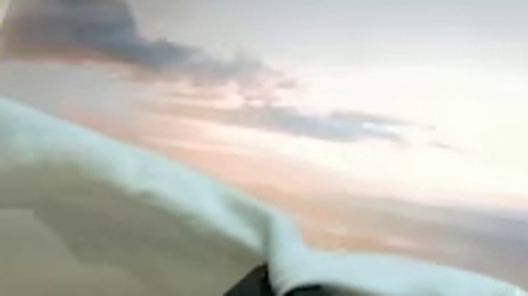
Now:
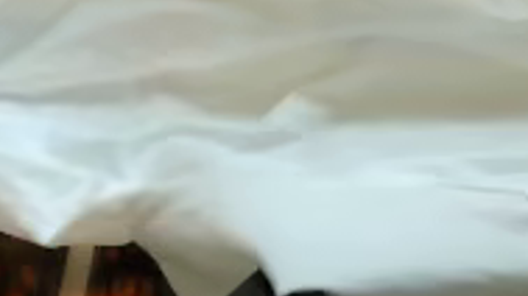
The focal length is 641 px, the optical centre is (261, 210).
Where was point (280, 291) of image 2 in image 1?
moved
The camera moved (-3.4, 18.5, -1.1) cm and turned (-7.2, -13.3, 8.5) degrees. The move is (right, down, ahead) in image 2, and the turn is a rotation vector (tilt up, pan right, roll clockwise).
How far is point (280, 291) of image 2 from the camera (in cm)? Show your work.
Same point in image 1: it moved, so can't triangulate
Depth ≈ 14.7 cm
